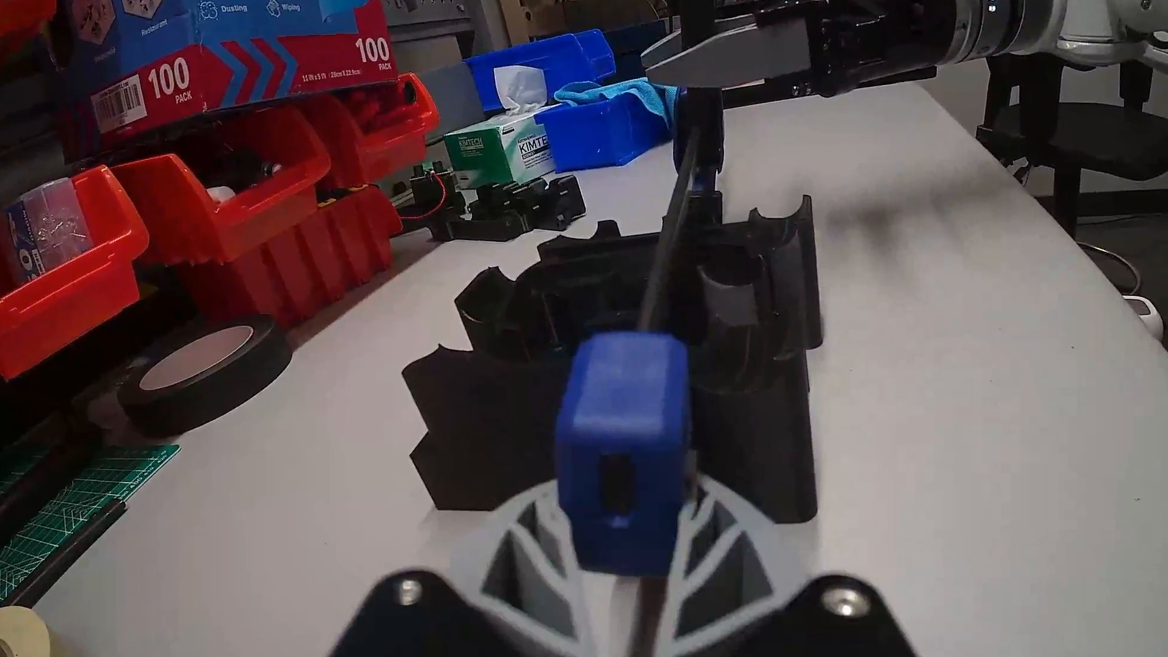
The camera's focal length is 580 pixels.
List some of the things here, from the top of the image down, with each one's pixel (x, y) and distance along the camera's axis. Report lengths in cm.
- blue plastic bin: [564, 59]; 75.0 cm
- blue cloth: [660, 100]; 70.2 cm
- blue plastic bin: [615, 130]; 66.0 cm
- red plastic bin: [369, 135]; 42.4 cm
- red plastic bin: [185, 225]; 31.1 cm
- red plastic bin: [306, 268]; 42.6 cm
- black tape roll: [215, 368]; 31.5 cm

